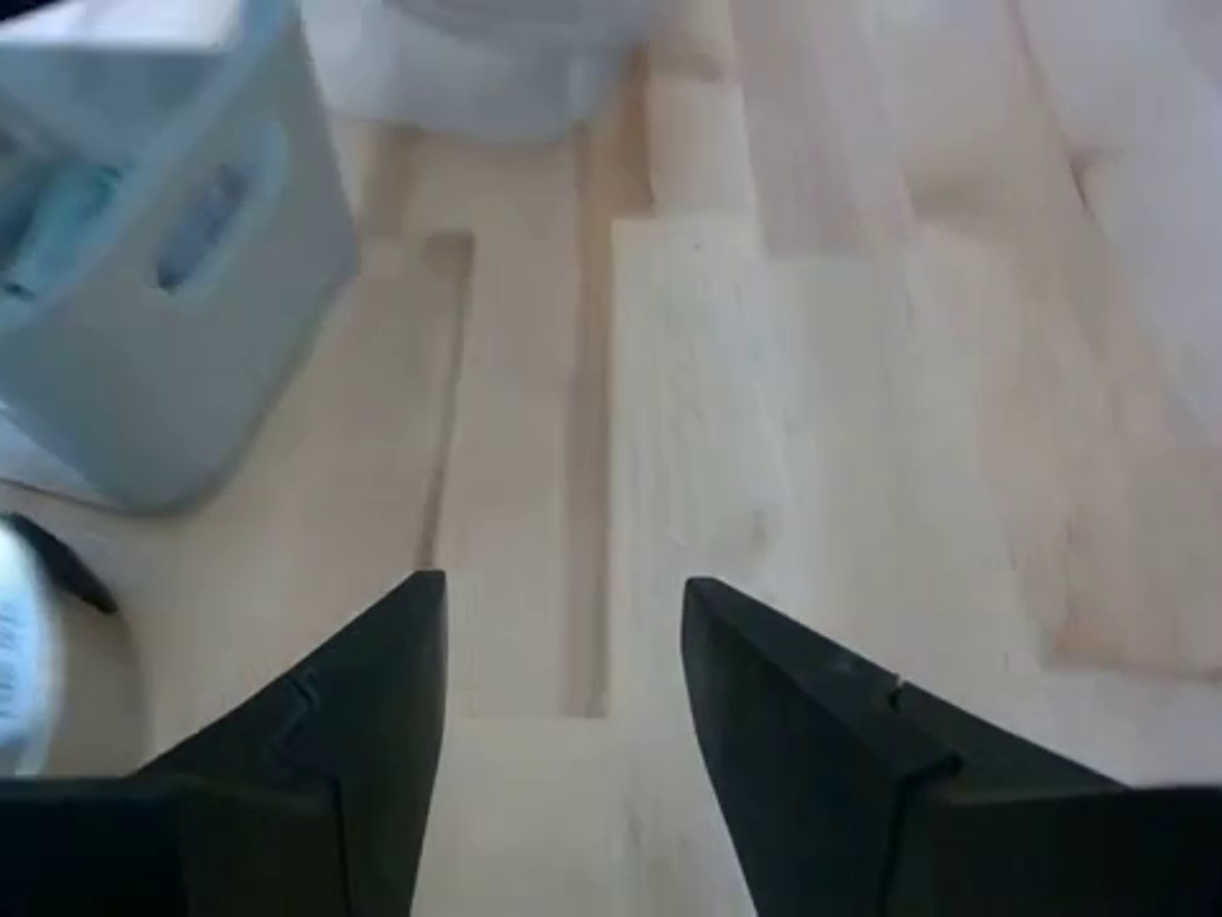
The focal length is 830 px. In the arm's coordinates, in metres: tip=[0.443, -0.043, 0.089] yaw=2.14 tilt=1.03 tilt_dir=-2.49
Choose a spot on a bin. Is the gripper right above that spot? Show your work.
Bin: pixel (105, 281)
Going straight down, the gripper lands at: (595, 791)
Error right in the image ≈ -0.089 m
Error up in the image ≈ 0.081 m
Image right, in the arm's axes = (cos(yaw), sin(yaw)) = (cos(2.14), sin(2.14)) = (-0.539, 0.842)
Image up, in the arm's axes = (-sin(yaw), cos(yaw)) = (-0.842, -0.539)
Move = error right × image right + error up × image up = -0.089 × (-0.539, 0.842) + 0.081 × (-0.842, -0.539) = (-0.020, -0.119) m
Goal = tip + move = (0.443, -0.043) + (-0.020, -0.119) = (0.423, -0.162) m
Distance to move = √((-0.020)² + (-0.119)²) = 0.121 m
Lined up (within 0.02 m)? 0.121 ≥ 0.02, so no
